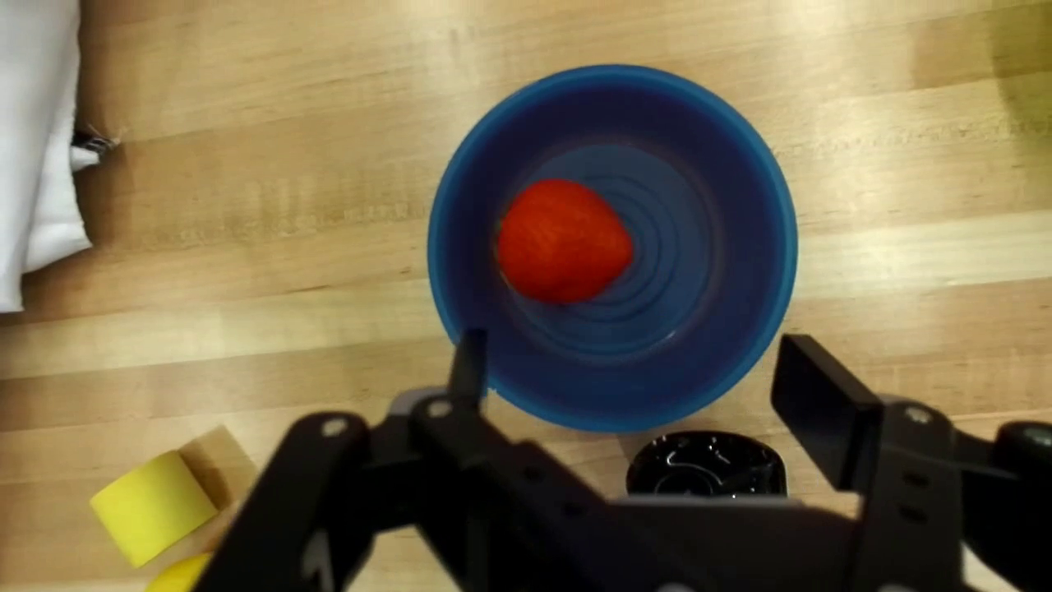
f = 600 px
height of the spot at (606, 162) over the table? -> About 0.023 meters
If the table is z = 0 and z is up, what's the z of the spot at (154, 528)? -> About 0.034 meters
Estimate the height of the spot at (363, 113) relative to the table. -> About 0.000 meters
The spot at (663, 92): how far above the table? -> About 0.063 meters
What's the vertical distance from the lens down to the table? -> About 0.266 meters
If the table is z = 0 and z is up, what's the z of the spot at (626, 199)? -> About 0.023 meters
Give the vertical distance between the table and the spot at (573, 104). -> About 0.049 meters
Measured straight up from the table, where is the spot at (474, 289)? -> About 0.039 meters
